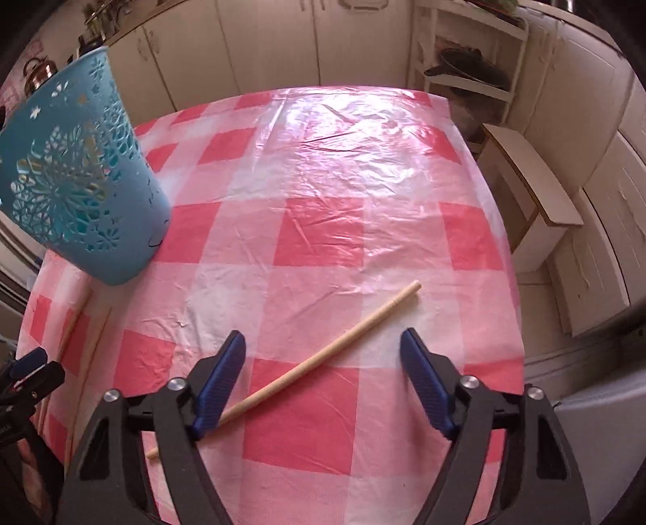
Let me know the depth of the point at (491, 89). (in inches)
20.6
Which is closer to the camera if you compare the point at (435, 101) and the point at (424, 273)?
point at (424, 273)
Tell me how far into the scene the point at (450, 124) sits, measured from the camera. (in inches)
8.8
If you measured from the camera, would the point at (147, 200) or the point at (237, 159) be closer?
point at (147, 200)
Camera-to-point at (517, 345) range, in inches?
4.1
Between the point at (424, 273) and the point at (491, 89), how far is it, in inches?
35.1
